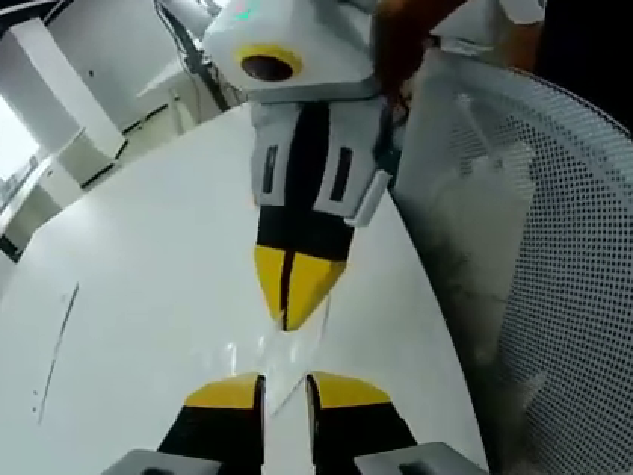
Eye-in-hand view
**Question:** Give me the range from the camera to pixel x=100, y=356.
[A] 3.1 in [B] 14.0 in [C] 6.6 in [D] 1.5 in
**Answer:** [B] 14.0 in

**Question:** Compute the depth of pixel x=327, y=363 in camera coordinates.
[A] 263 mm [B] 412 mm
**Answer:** [A] 263 mm

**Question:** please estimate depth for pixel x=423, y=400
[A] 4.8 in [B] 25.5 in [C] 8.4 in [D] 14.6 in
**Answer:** [C] 8.4 in

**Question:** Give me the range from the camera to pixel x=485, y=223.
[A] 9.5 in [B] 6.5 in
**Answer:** [A] 9.5 in

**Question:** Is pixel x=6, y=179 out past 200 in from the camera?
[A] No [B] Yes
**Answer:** [A] No

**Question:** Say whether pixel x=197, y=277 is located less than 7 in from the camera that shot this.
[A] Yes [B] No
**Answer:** [B] No

